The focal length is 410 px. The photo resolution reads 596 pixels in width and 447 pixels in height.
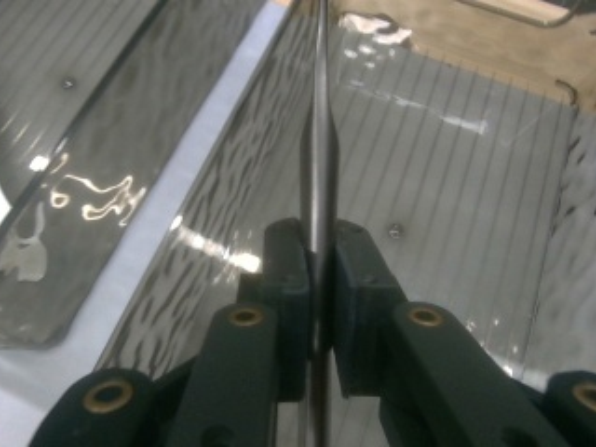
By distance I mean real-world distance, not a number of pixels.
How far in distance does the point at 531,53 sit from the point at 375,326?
0.227 m

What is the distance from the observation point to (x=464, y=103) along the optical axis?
0.770 ft

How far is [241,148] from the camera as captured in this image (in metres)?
0.155

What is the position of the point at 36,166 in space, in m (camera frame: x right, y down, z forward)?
(-0.139, -0.030, 0.207)

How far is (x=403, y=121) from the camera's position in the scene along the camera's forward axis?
22.8 centimetres

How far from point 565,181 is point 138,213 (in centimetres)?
22.2

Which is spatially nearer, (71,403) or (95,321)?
(71,403)

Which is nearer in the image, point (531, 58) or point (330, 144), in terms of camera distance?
point (330, 144)

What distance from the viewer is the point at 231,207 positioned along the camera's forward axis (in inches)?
6.99

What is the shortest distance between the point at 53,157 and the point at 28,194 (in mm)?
14

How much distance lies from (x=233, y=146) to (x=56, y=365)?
13.2 cm

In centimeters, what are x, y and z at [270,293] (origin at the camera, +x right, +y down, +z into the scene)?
(-0.5, 1.3, 7.5)

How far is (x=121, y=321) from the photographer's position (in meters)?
0.114

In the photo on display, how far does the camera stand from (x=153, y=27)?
0.151 meters

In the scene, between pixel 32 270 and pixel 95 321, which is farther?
pixel 95 321

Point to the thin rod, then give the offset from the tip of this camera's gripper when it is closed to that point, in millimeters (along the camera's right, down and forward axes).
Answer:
[317, 148], offset (1, -24, -21)

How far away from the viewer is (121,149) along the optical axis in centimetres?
16.4

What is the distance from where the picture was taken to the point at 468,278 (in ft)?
0.666
